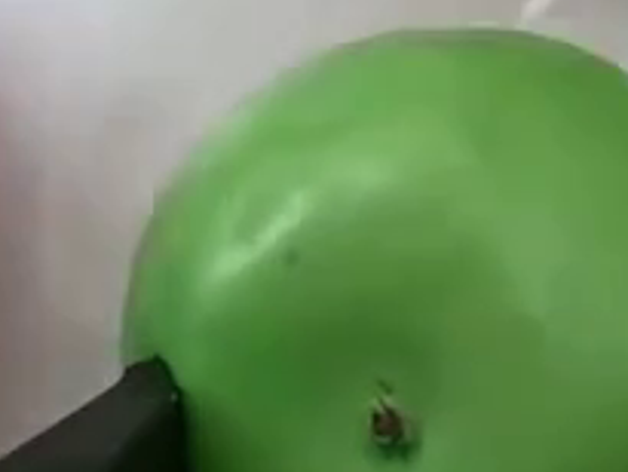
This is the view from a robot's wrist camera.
What's the distance between the green apple at <439, 350> and the spot at pixel <212, 289>?
A) 0.4 inches B) 0.9 inches
Answer:
B
How far away from the viewer does the green apple at <439, 350> sit?
A) 8.8 inches B) 2.4 inches C) 3.7 inches D) 5.7 inches
Answer:
C
From the camera, how far is the spot at pixel <375, 283>?
A) 7.3 inches B) 3.7 inches
Answer:
B
Depth of the spot at pixel <537, 246> from the viewer?
A) 1.9 inches B) 6.9 inches C) 3.6 inches D) 13.1 inches
Answer:
C
How far from the camera would you say the spot at pixel <212, 289> is?
A) 3.9 inches B) 8.1 inches
Answer:
A
Depth to the spot at pixel <359, 228>, please.
A) 7.3 inches B) 14.4 inches C) 3.7 inches
Answer:
C
